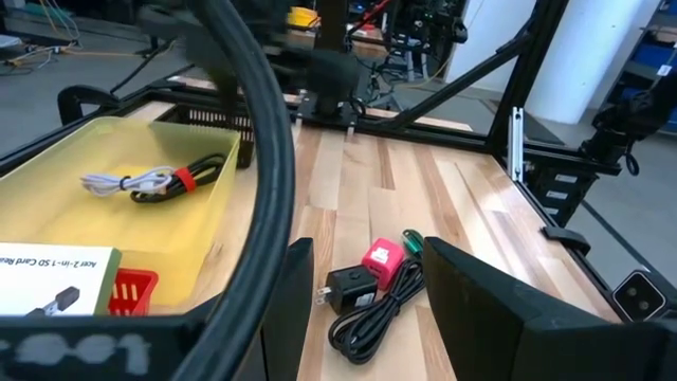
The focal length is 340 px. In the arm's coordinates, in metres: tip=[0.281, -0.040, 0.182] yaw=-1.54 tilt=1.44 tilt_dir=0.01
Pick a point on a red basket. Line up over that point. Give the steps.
Red basket: at (133, 291)
Where the gripper would land: below the picture
Offset right in the picture ≈ -0.141 m
Offset up in the picture ≈ 0.099 m
Picture right, in the arm's axes = (cos(yaw), sin(yaw)) = (cos(-1.54), sin(-1.54)) = (0.031, -1.000)
Picture up, in the arm's axes = (-sin(yaw), cos(yaw)) = (1.000, 0.031)
Move = offset right * picture right + offset up * picture up = -0.141 * (0.031, -1.000) + 0.099 * (1.000, 0.031) = (0.095, 0.144) m
Target = tip + move = (0.281, -0.040) + (0.095, 0.144) = (0.376, 0.104) m
Length of the move = sqrt(0.095^2 + 0.144^2) = 0.173 m
Already lined up (within 0.02 m)? 0.173 >= 0.02, so no
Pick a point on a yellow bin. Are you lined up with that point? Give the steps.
Yellow bin: at (212, 201)
Where the gripper would land: below the picture
Offset right in the picture ≈ -0.122 m
Offset up in the picture ≈ 0.211 m
Picture right, in the arm's axes = (cos(yaw), sin(yaw)) = (cos(-1.54), sin(-1.54)) = (0.031, -1.000)
Picture up, in the arm's axes = (-sin(yaw), cos(yaw)) = (1.000, 0.031)
Move = offset right * picture right + offset up * picture up = -0.122 * (0.031, -1.000) + 0.211 * (1.000, 0.031) = (0.207, 0.129) m
Target = tip + move = (0.281, -0.040) + (0.207, 0.129) = (0.488, 0.089) m
Length of the move = sqrt(0.207^2 + 0.129^2) = 0.244 m
Lined up (within 0.02 m)? 0.244 >= 0.02, so no
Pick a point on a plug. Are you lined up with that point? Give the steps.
Plug: at (350, 286)
Where the gripper would land: below the picture
Offset right in the picture ≈ 0.024 m
Offset up in the picture ≈ 0.147 m
Picture right, in the arm's axes = (cos(yaw), sin(yaw)) = (cos(-1.54), sin(-1.54)) = (0.031, -1.000)
Picture up, in the arm's axes = (-sin(yaw), cos(yaw)) = (1.000, 0.031)
Move = offset right * picture right + offset up * picture up = 0.024 * (0.031, -1.000) + 0.147 * (1.000, 0.031) = (0.148, -0.019) m
Target = tip + move = (0.281, -0.040) + (0.148, -0.019) = (0.429, -0.059) m
Length of the move = sqrt(0.148^2 + (-0.019)^2) = 0.149 m
Lined up (within 0.02 m)? 0.149 >= 0.02, so no
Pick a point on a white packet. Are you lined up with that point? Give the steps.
White packet: at (53, 277)
Where the gripper would land: below the picture
Offset right in the picture ≈ -0.184 m
Offset up in the picture ≈ 0.085 m
Picture right, in the arm's axes = (cos(yaw), sin(yaw)) = (cos(-1.54), sin(-1.54)) = (0.031, -1.000)
Picture up, in the arm's axes = (-sin(yaw), cos(yaw)) = (1.000, 0.031)
Move = offset right * picture right + offset up * picture up = -0.184 * (0.031, -1.000) + 0.085 * (1.000, 0.031) = (0.079, 0.187) m
Target = tip + move = (0.281, -0.040) + (0.079, 0.187) = (0.360, 0.147) m
Length of the move = sqrt(0.079^2 + 0.187^2) = 0.203 m
Lined up (within 0.02 m)? 0.203 >= 0.02, so no
